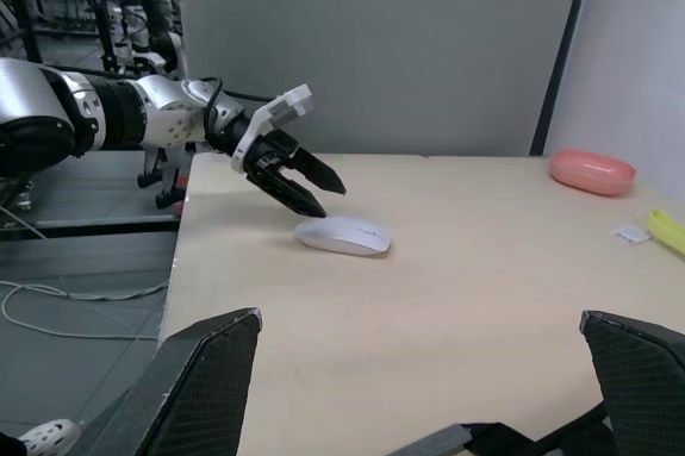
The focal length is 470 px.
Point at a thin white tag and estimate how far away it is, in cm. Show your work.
Position in the image: (634, 235)
Endpoints: (619, 227), (646, 241)
Size in pixels = √((646 − 619)² + (241 − 227)²) = 30 px
True size ≈ 4.0 cm
Depth = focal length × true size / size in pixels = 470 × 4.0 / 30 = 62.7 cm
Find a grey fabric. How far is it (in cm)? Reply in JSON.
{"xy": [446, 441], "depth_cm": 32.3}
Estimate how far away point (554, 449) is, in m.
0.294
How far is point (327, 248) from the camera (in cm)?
52.8
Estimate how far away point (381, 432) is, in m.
0.329
